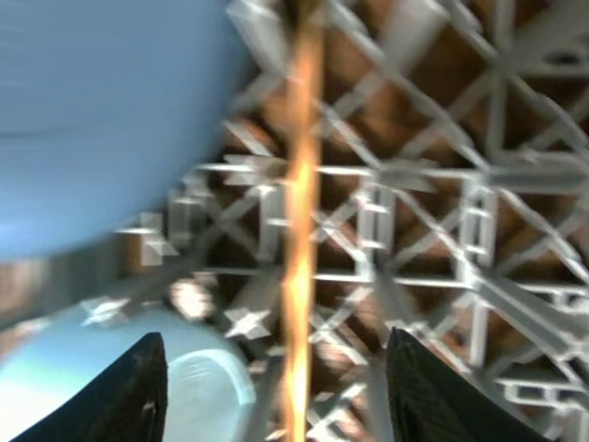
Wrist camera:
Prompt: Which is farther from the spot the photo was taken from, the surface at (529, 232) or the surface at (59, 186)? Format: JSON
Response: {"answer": "surface at (529, 232)"}

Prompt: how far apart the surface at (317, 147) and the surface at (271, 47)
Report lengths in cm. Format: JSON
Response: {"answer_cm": 5.7}

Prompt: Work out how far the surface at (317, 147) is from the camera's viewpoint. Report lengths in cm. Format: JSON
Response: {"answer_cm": 21.0}

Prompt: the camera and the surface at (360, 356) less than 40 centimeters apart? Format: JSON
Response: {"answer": true}

